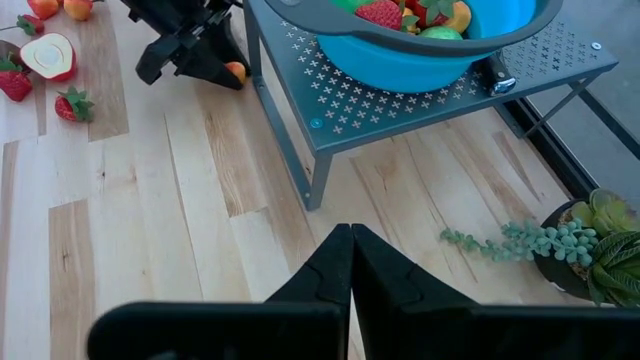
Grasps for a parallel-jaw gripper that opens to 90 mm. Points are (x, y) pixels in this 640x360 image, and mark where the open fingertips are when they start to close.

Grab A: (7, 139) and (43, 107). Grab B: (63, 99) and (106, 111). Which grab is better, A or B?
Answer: B

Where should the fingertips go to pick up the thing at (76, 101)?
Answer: [[60, 124], [90, 95]]

